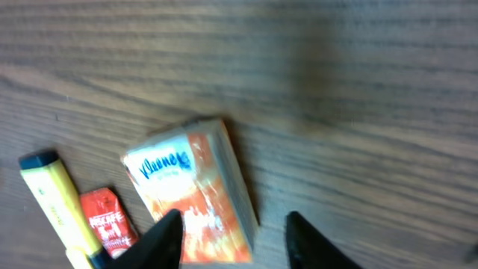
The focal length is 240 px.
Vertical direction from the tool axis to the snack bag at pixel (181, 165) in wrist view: Up
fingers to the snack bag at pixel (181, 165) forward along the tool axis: 0.019 meters
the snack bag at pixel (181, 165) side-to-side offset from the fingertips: Left by 0.024 meters
